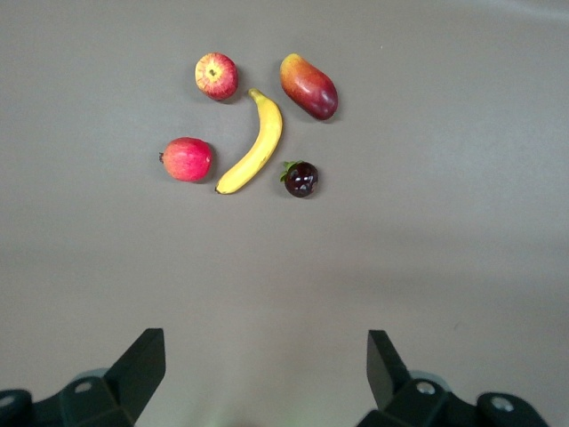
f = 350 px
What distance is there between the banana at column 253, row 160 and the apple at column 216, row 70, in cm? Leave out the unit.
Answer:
15.4
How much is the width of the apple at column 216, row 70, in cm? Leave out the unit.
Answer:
6.7
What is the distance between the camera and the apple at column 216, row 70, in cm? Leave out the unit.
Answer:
54.9
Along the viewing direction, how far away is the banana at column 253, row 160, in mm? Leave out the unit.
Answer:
588
